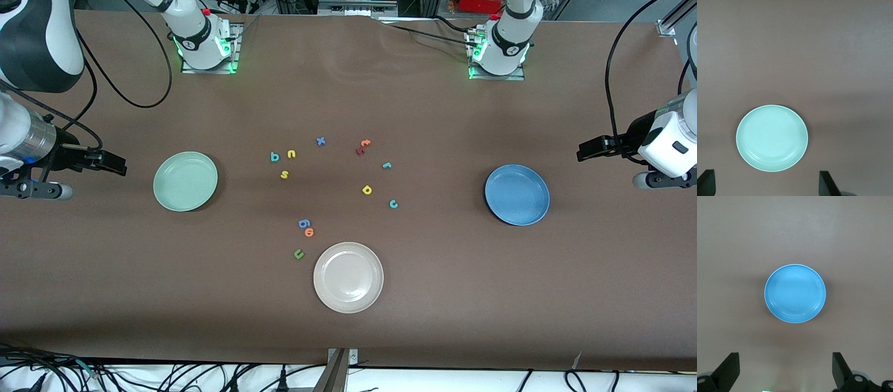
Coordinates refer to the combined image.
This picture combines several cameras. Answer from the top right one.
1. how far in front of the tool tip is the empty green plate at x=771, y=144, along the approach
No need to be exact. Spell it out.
Fourteen inches.
